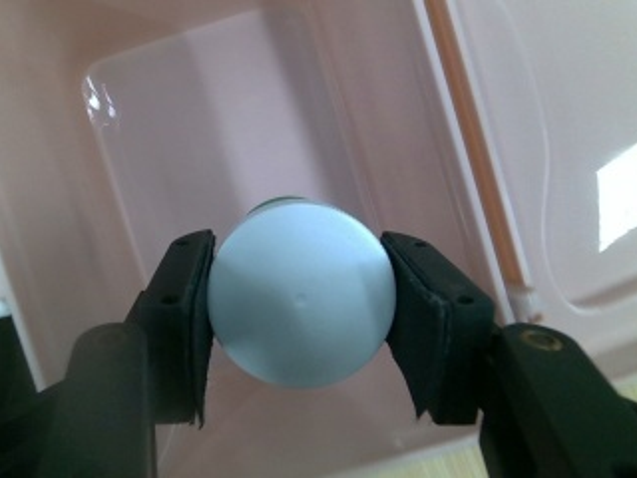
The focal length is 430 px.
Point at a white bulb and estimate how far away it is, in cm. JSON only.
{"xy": [301, 275], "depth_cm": 8.7}
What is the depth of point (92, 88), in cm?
26.0
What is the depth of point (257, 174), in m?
0.262
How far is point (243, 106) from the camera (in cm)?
25.9
